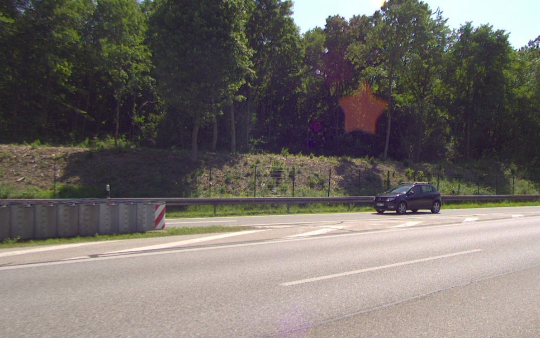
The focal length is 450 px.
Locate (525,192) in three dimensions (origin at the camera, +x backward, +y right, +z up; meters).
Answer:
(-38.16, 22.41, -1.99)

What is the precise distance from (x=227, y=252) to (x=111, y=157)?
20585 millimetres

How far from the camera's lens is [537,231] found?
45.8 ft

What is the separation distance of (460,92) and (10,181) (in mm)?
44924

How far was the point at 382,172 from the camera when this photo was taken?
34611mm

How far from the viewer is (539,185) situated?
43337 mm

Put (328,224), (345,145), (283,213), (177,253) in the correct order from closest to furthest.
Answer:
(177,253)
(328,224)
(283,213)
(345,145)

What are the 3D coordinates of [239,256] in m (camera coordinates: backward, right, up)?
(-8.98, -0.59, -1.69)

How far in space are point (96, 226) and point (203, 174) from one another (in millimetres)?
15819

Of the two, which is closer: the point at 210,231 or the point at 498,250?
the point at 498,250

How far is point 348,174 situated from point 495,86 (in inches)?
937

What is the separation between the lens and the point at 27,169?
83.9 feet

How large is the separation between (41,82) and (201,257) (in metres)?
37.2

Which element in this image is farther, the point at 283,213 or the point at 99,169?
the point at 99,169

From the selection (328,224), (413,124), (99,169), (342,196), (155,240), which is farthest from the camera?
(413,124)

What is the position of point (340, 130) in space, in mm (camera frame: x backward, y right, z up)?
(-55077, 8666, 4525)

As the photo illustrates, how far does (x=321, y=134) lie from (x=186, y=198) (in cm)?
3556

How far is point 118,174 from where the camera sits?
2635 centimetres

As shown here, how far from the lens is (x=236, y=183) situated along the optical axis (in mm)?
27625

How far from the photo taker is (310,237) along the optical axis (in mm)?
12197

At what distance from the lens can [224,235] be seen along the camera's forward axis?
12.7 meters

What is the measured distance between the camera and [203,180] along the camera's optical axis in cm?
2708

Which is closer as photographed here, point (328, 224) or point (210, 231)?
point (210, 231)
